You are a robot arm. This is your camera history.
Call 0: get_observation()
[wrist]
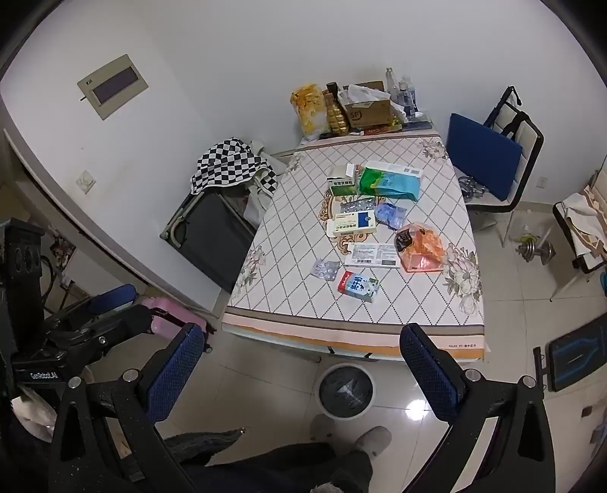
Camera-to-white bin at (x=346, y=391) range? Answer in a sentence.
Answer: The range from the camera to the white bin at (x=346, y=391) is 35.4 inches.
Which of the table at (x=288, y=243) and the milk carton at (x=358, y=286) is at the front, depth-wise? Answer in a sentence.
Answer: When the table at (x=288, y=243) and the milk carton at (x=358, y=286) are compared by distance to the camera, the closer is the milk carton.
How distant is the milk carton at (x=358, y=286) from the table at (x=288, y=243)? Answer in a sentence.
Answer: The milk carton at (x=358, y=286) lies at a distance from the table at (x=288, y=243) of about 11.3 inches.
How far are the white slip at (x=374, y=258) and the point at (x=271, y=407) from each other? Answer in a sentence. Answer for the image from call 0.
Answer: A straight line from the white slip at (x=374, y=258) to the point at (x=271, y=407) would be 41.3 inches long.
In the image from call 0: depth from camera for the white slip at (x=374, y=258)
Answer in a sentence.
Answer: The distance from the camera to the white slip at (x=374, y=258) is 23.2 inches.
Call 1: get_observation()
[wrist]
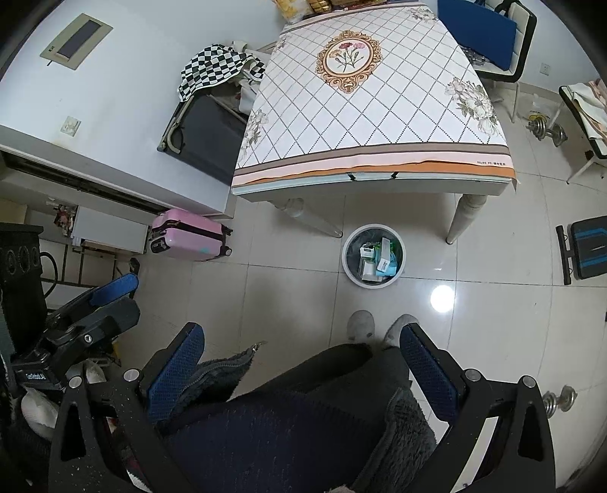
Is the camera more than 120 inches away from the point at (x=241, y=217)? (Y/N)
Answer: N
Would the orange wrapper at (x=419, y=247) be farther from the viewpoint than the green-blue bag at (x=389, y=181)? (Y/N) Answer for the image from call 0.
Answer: N
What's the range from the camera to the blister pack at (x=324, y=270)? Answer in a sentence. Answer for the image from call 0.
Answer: Judging by eye, the blister pack at (x=324, y=270) is 24.7 inches from the camera.
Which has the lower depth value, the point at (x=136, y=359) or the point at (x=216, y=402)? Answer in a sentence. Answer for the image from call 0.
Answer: Of the point at (x=136, y=359) and the point at (x=216, y=402), the shallower in depth is the point at (x=216, y=402).
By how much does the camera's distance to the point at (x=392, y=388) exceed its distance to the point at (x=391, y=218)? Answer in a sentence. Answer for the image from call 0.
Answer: The extra depth of the point at (x=392, y=388) over the point at (x=391, y=218) is 13.4 inches.
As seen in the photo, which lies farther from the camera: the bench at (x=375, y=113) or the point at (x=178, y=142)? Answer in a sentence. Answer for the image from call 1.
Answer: Of the bench at (x=375, y=113) and the point at (x=178, y=142), the one farther from the camera is the point at (x=178, y=142).
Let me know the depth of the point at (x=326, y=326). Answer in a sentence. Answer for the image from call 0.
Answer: Seen from the camera, the point at (x=326, y=326) lies at a depth of 21.2 inches.
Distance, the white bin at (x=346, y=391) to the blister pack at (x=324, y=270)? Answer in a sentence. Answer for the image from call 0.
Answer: Measured in 3D, the distance from the white bin at (x=346, y=391) to the blister pack at (x=324, y=270) is 24.9 inches.
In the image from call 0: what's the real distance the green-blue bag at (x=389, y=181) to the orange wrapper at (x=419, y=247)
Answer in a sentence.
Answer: The distance from the green-blue bag at (x=389, y=181) to the orange wrapper at (x=419, y=247) is 10.0 inches.
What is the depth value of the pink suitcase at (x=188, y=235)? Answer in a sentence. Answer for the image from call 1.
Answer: Seen from the camera, the pink suitcase at (x=188, y=235) lies at a depth of 49.8 inches.
